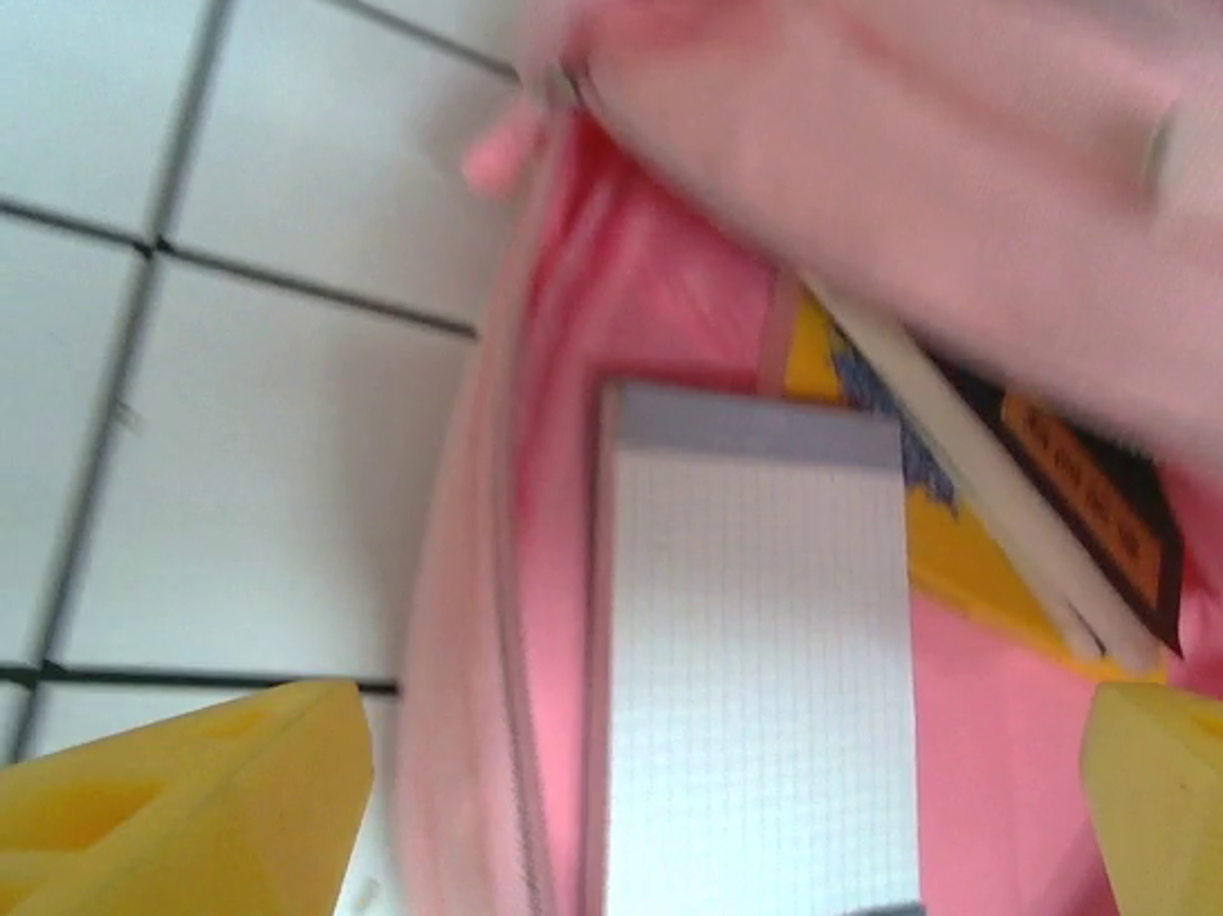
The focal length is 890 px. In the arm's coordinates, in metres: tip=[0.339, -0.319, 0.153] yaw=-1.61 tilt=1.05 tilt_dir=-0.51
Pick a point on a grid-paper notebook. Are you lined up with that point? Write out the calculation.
Grid-paper notebook: pixel (752, 667)
Going straight down, the gripper lands at: (324, 765)
Error right in the picture ≈ 0.084 m
Error up in the picture ≈ 0.023 m
Picture right, in the arm's axes = (cos(yaw), sin(yaw)) = (cos(-1.61), sin(-1.61)) = (-0.039, -0.999)
Picture up, in the arm's axes = (-sin(yaw), cos(yaw)) = (0.999, -0.039)
Move = error right × picture right + error up × picture up = 0.084 × (-0.039, -0.999) + 0.023 × (0.999, -0.039) = (0.020, -0.085) m
New position = tip + move = (0.339, -0.319) + (0.020, -0.085) = (0.359, -0.404) m
Distance to move = √(0.020² + (-0.085)²) = 0.087 m
Lined up (within 0.02 m)? 0.087 ≥ 0.02, so no
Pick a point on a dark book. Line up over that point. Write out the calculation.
Dark book: pixel (1055, 508)
Going straight down, the gripper lands at: (324, 765)
Error right in the picture ≈ 0.183 m
Error up in the picture ≈ 0.075 m
Picture right, in the arm's axes = (cos(yaw), sin(yaw)) = (cos(-1.61), sin(-1.61)) = (-0.039, -0.999)
Picture up, in the arm's axes = (-sin(yaw), cos(yaw)) = (0.999, -0.039)
Move = error right × picture right + error up × picture up = 0.183 × (-0.039, -0.999) + 0.075 × (0.999, -0.039) = (0.068, -0.186) m
New position = tip + move = (0.339, -0.319) + (0.068, -0.186) = (0.407, -0.505) m
Distance to move = √(0.068² + (-0.186)²) = 0.198 m
Lined up before the move (within 0.02 m)? 0.198 ≥ 0.02, so no
